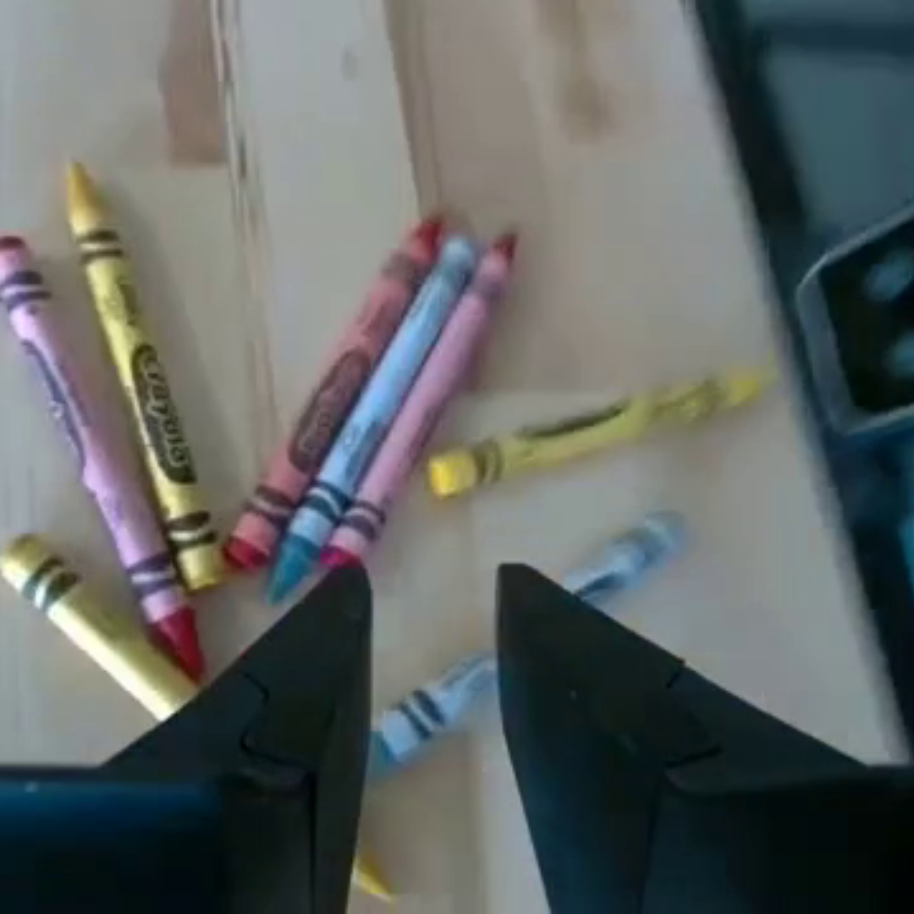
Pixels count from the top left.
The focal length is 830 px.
Query: What's the vertical misalignment between the gripper heading and the red crayon located at <369, 333>, seen in the wrist cam in inches?
Result: up by 0.8 inches
Query: Is the gripper lined up with the yellow wax crayon located at <102, 633> to within 1 inch? (yes/no)
Result: no
Query: gap between jaw tips and the blue-grey crayon located at <336, 483> in inches?
Result: 2.3 inches
